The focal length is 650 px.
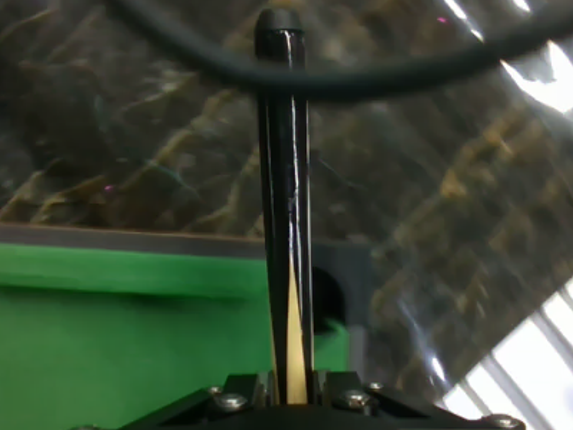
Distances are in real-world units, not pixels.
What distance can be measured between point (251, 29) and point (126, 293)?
16.6 cm

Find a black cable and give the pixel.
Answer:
(416,73)

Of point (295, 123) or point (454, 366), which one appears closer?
point (295, 123)

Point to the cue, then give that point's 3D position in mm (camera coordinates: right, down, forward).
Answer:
(284,209), at (-1, -1, 153)

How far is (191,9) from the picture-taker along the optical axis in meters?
0.371

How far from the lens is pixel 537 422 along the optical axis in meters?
0.378

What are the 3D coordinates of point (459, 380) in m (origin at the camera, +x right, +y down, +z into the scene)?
(0.100, 0.096, 0.376)

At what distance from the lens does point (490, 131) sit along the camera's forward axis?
14.79 inches

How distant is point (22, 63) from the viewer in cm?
36.7

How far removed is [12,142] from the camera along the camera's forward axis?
1.209 ft

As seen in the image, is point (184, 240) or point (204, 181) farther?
point (204, 181)

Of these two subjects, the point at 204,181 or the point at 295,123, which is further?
the point at 204,181

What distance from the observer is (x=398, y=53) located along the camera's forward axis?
37.4 cm

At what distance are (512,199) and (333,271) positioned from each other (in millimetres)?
138

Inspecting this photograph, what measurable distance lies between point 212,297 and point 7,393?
0.346 ft

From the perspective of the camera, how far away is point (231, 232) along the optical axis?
0.372 m

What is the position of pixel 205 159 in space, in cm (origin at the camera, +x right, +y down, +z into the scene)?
(-4.6, -3.2, 37.1)

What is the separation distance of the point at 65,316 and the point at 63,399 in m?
0.040

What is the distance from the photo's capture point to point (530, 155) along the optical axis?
1.234 feet
